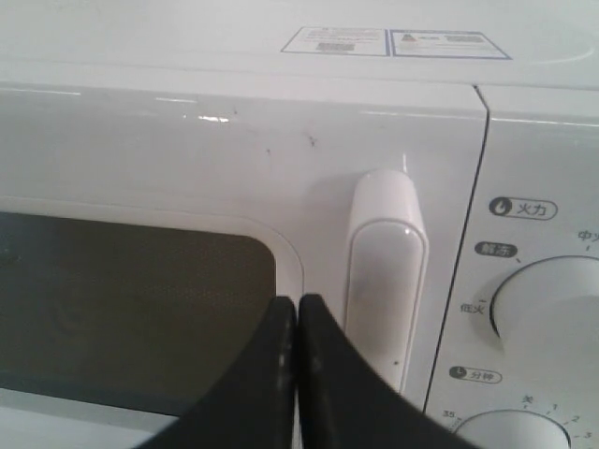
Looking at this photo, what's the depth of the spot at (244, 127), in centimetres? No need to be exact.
15 cm
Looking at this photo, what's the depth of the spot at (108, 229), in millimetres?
182 mm
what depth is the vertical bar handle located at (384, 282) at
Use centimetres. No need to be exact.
12 cm
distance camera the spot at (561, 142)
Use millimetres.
132 mm
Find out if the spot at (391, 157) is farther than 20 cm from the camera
nope
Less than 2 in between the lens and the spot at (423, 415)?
nope
